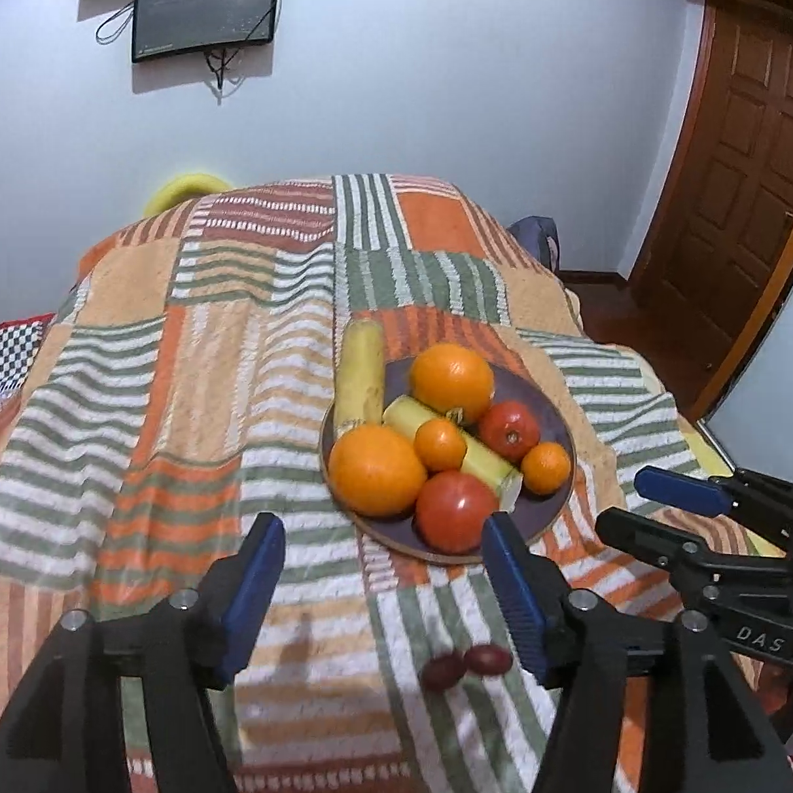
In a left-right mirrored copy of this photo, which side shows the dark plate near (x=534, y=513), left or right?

Left

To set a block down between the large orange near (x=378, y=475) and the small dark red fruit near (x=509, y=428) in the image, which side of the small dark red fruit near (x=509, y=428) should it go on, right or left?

Left

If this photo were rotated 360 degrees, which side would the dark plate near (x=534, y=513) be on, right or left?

Right

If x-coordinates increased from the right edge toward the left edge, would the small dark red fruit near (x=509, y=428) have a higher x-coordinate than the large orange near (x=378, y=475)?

No

